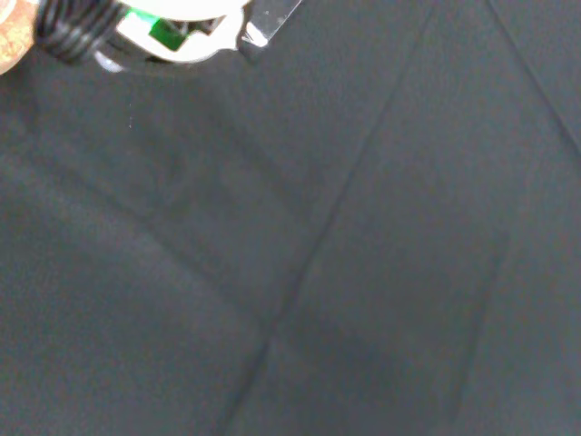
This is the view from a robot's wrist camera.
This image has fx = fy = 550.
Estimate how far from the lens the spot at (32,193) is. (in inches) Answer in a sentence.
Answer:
The spot at (32,193) appears at a camera distance of 11.3 inches.
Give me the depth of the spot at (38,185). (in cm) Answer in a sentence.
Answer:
The z-distance from the camera to the spot at (38,185) is 29.0 centimeters.
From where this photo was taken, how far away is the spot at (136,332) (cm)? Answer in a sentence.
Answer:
The spot at (136,332) has a depth from the camera of 32.0 centimeters.
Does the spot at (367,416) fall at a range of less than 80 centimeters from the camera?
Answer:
yes
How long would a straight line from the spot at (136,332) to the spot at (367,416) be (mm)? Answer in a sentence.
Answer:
The Euclidean distance from the spot at (136,332) to the spot at (367,416) measures 208 millimeters.
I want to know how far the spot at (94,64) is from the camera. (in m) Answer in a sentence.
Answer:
The z-distance from the camera to the spot at (94,64) is 0.312 meters.
